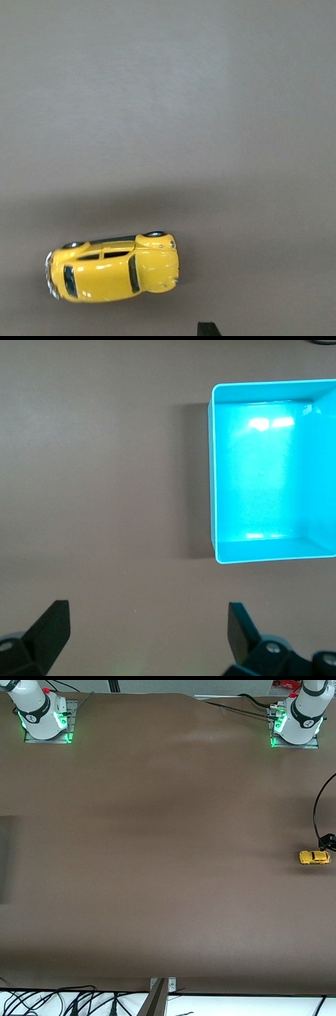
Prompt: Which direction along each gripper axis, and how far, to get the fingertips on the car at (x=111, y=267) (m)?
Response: right by 0.005 / up by 0.001 / forward by 0.100

